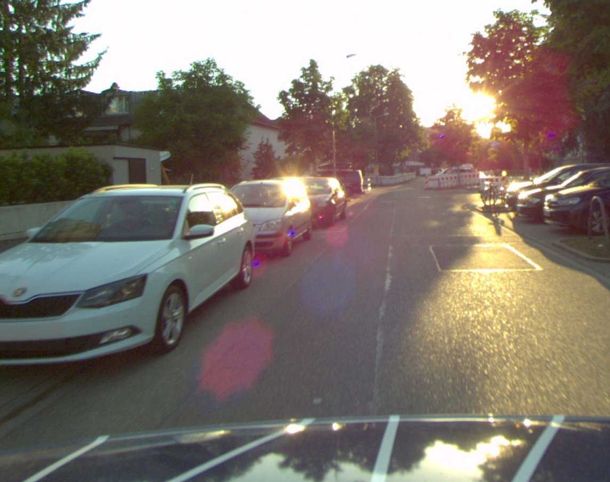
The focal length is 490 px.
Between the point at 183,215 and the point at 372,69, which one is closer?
the point at 183,215

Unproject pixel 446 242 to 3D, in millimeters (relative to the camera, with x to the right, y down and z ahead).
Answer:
(3309, 59, 10853)

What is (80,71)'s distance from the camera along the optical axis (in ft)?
106

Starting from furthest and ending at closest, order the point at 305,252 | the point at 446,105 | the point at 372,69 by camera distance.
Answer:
the point at 372,69
the point at 446,105
the point at 305,252

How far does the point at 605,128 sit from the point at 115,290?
3510 cm

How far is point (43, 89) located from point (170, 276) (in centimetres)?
3474

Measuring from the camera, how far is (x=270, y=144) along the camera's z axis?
126 ft

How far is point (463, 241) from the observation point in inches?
432

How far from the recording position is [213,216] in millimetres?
6279

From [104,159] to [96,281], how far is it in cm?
1496

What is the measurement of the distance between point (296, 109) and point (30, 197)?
49.1 feet

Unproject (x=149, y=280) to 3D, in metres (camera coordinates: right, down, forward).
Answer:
(-1.28, 0.31, 4.64)

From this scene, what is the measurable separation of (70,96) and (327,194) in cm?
2552

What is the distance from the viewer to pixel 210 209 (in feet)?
20.9

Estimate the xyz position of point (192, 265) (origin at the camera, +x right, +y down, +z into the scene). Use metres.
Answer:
(-1.08, 0.21, 5.33)

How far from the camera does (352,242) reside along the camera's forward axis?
38.5 feet

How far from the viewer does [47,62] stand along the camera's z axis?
1365 inches

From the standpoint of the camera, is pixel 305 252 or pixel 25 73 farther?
pixel 25 73

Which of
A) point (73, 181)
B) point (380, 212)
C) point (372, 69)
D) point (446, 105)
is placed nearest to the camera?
point (73, 181)

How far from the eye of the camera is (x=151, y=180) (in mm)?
20659

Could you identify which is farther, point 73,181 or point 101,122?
point 101,122

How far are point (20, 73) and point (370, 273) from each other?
33893 millimetres

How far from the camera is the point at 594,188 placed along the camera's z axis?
34.1 feet
